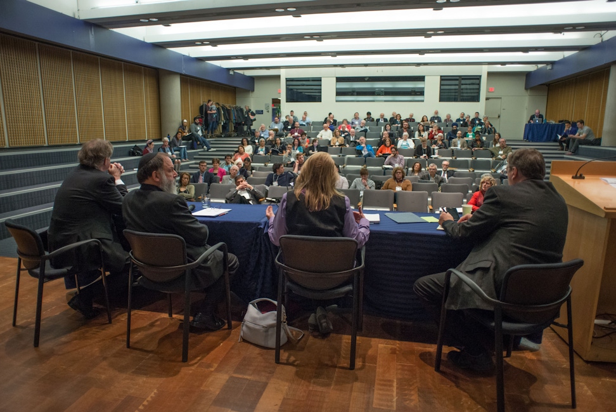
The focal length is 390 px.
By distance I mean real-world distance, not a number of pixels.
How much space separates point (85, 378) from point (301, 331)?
136 centimetres

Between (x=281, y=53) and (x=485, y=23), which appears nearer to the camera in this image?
(x=485, y=23)

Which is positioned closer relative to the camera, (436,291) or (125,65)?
(436,291)

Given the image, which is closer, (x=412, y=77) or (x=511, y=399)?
(x=511, y=399)

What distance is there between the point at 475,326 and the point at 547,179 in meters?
9.95

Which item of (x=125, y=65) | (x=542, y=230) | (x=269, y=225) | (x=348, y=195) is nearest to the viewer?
(x=542, y=230)

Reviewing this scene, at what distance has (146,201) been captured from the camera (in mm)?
2541

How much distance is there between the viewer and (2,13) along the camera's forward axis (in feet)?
22.3

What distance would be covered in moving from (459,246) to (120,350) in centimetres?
240

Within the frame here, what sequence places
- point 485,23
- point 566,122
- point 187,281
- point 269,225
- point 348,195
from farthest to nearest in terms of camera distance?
point 566,122, point 485,23, point 348,195, point 269,225, point 187,281

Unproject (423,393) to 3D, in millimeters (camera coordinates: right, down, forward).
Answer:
(640, 1044, 2189)

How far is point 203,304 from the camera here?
2.94 meters

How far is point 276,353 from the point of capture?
2.49 meters

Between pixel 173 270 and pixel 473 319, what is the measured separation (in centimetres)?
183

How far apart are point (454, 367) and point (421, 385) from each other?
33 cm

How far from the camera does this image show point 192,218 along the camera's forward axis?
102 inches

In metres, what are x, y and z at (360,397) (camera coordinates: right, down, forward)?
(0.29, 1.04, 2.15)

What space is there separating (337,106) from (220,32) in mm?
7504

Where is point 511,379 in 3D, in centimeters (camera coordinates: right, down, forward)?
(120, 103, 233)

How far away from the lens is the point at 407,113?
1631 cm

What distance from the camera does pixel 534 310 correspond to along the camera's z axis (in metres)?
1.94

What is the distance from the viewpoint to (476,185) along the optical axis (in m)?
7.08

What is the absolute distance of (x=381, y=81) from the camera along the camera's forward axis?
1639cm
